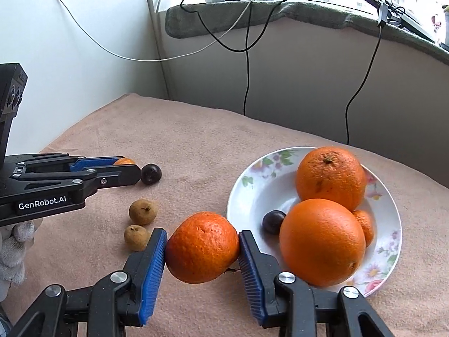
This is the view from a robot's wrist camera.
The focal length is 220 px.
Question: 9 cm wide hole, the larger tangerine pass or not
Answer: Yes.

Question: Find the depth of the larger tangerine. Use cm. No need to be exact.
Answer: 10

